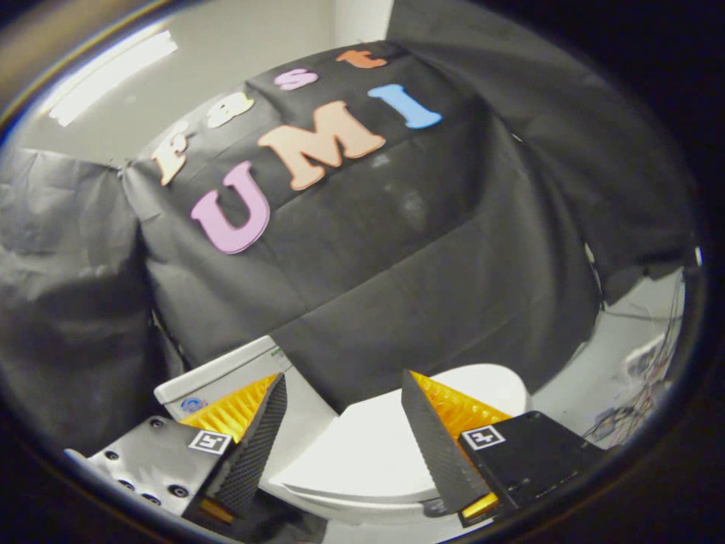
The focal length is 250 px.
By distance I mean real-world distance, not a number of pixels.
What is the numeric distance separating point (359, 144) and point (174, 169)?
0.761 m

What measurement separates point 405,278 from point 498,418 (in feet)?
1.964

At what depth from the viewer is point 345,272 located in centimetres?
69.5

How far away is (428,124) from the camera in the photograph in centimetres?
65.4

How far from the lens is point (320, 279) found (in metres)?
0.703

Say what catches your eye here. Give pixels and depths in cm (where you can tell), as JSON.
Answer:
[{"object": "black cloth wall", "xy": [387, 264], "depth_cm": 68.5}, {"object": "white toilet lid", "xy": [379, 446]}, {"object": "white tank", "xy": [220, 377], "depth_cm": 34.9}]

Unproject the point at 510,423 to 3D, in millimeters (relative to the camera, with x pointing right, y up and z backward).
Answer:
(61, -68, -67)

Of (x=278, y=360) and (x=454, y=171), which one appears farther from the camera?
(x=454, y=171)

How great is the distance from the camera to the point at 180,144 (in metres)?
0.700

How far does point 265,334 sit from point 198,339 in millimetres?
278

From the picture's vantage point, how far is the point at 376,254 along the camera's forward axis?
68.7 cm

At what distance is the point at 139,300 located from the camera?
61.0 cm

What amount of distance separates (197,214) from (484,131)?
1.081 meters

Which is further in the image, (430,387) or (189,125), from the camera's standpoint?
(189,125)

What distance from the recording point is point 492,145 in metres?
0.658

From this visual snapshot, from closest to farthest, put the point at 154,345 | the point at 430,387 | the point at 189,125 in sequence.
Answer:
the point at 430,387
the point at 154,345
the point at 189,125

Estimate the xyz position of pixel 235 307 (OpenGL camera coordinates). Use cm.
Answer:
(-41.2, -12.8, -72.2)

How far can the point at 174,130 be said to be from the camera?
2.273 feet
